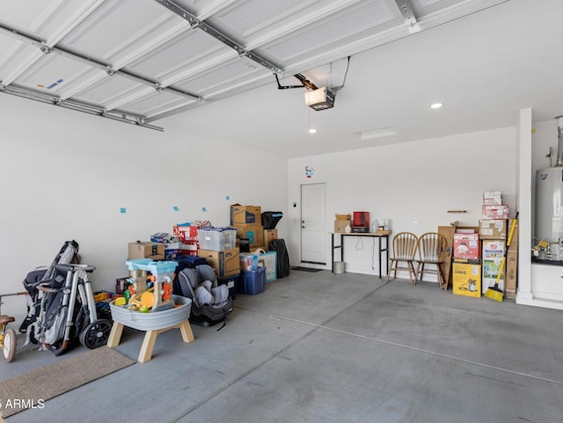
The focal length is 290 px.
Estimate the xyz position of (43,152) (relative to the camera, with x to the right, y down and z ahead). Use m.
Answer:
(-2.85, -0.71, 3.58)

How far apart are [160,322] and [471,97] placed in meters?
4.48

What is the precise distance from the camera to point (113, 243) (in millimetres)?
4176

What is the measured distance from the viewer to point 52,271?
309 cm

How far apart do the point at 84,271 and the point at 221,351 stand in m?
1.65

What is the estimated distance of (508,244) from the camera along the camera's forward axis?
14.6ft

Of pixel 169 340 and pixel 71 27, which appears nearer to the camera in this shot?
pixel 71 27

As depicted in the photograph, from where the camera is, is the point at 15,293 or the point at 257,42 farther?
the point at 15,293

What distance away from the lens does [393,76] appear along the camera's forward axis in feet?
10.2

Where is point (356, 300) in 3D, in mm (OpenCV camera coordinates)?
(1185, 1396, 4525)

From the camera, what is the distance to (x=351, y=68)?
2.95 m

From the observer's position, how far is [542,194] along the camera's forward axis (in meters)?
4.37

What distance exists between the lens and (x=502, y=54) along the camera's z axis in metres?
2.67

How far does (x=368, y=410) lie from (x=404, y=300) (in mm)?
2786

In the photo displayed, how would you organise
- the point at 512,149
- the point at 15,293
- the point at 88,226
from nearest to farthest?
the point at 15,293 → the point at 88,226 → the point at 512,149

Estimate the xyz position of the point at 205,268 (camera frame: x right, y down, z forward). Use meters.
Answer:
(-1.03, 0.78, 3.98)

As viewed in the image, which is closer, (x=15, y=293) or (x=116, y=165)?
(x=15, y=293)

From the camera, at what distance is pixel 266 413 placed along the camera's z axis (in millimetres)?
2042

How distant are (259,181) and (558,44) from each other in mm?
5244

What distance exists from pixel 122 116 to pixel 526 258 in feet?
20.2

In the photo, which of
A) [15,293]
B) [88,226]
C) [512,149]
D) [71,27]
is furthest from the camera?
[512,149]

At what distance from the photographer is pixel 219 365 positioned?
8.82 ft

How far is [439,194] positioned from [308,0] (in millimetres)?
4895
